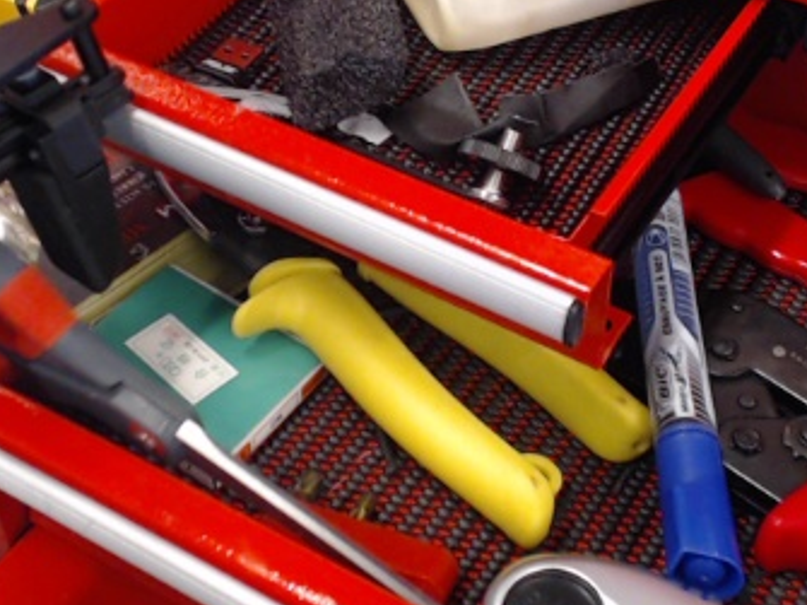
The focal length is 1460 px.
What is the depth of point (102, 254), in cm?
37.0
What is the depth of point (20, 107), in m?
0.35
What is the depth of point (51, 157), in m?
0.35
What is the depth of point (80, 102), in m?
0.36
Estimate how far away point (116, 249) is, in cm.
37.3
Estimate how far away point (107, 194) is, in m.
0.36
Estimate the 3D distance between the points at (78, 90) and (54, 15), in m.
0.02
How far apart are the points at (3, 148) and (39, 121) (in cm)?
1.1
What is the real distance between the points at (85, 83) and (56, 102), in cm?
1.5
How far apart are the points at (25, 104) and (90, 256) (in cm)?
4.2
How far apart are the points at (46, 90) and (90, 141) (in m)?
0.02
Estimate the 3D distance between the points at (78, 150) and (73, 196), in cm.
1.2
